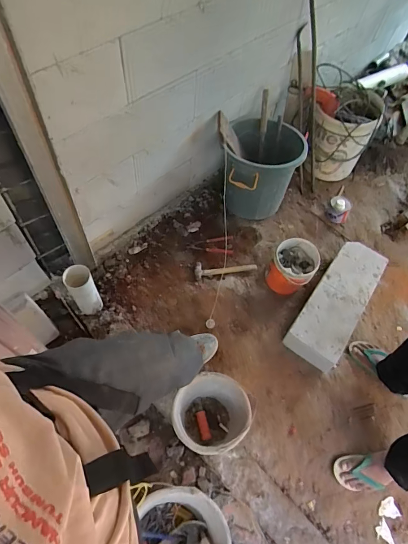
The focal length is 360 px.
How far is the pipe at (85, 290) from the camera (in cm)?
135.4
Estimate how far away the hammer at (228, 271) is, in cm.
162.0
